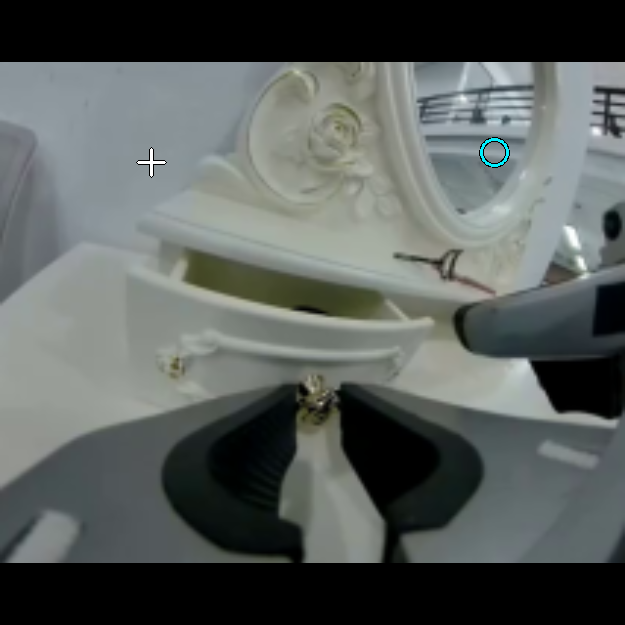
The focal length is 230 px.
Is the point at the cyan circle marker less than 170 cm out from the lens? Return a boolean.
false
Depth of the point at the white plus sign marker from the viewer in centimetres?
approx. 18.2 cm
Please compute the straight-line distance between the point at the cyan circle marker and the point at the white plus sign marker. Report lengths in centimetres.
approx. 400.3 cm
